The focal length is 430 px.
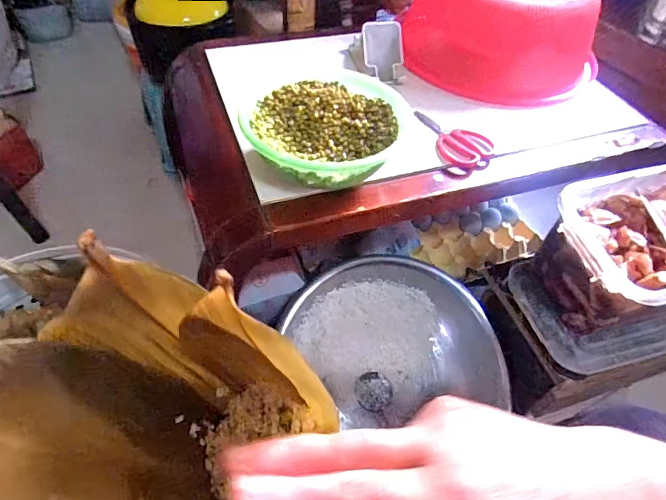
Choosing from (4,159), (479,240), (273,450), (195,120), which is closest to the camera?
(273,450)

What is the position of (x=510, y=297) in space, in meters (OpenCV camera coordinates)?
(0.279, 0.075, 0.675)

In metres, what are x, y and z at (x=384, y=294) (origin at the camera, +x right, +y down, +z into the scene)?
(0.097, 0.084, 0.819)

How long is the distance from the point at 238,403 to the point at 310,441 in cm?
11.1

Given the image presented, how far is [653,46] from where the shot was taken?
1.161 metres

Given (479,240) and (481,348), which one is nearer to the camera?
(481,348)

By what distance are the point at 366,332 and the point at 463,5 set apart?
640 mm

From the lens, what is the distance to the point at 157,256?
1330mm

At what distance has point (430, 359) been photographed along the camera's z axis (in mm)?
837

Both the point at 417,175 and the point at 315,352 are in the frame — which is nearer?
the point at 417,175

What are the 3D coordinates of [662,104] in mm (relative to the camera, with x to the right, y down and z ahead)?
(915, -404, 1199)

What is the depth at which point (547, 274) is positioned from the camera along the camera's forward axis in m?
0.664

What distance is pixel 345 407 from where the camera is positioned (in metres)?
0.771

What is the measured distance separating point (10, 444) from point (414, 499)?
0.132 metres

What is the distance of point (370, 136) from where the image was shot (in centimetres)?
55.6

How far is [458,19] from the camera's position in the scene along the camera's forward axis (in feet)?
2.717

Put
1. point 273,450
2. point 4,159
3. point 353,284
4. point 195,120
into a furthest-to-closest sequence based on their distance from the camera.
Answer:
point 4,159 → point 353,284 → point 195,120 → point 273,450

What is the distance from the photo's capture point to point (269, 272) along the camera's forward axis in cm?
82.3

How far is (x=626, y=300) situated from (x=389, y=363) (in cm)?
40.9

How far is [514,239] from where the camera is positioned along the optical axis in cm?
92.5

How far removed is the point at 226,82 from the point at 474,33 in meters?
0.487

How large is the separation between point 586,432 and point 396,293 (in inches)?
24.43

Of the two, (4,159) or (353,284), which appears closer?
(353,284)
